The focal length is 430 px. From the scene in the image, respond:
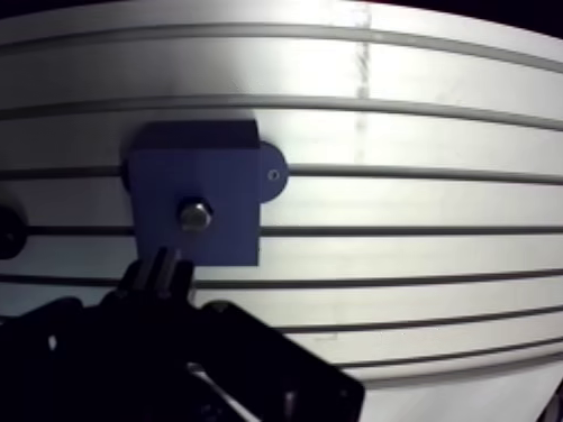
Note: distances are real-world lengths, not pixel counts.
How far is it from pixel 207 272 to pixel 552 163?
1.035 feet

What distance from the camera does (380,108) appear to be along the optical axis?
301mm

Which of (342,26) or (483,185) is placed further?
(483,185)

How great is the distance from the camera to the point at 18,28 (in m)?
0.244

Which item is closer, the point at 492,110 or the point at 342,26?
the point at 342,26

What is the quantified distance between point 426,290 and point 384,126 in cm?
15.9

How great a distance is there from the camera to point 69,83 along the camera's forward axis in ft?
0.876

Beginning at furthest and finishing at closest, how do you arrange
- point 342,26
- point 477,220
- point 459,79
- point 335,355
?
point 335,355
point 477,220
point 459,79
point 342,26

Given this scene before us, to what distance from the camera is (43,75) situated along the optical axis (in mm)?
262

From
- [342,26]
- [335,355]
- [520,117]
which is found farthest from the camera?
[335,355]

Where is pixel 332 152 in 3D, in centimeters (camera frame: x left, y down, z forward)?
(-3.7, -4.2, 30.7)

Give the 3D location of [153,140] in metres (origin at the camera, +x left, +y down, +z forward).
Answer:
(0.074, -0.041, 0.240)

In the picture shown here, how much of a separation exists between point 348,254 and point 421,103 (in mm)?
133

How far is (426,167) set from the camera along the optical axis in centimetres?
31.9

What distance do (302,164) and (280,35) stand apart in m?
0.094

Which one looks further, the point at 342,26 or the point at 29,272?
the point at 29,272

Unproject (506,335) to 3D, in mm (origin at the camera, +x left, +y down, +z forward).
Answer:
(-248, 132, 410)

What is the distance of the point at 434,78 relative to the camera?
0.950 feet

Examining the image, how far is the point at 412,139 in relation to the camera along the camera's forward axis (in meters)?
0.308

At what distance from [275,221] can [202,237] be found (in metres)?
0.089

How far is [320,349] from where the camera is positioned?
1.285 feet

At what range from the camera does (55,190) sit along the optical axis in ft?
0.988

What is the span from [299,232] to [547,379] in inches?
15.59
